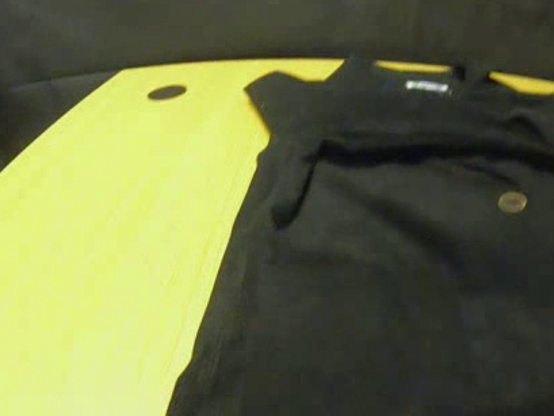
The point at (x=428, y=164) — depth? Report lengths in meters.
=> Approx. 0.308m.
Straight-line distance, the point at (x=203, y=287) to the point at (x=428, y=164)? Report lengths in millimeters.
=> Approx. 192mm.
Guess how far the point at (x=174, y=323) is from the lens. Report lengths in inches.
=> Approx. 8.8in.
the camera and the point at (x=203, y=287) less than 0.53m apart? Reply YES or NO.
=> YES.
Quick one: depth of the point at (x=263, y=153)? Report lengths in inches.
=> Approx. 12.7in.
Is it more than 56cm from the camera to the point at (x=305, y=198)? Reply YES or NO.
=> NO.
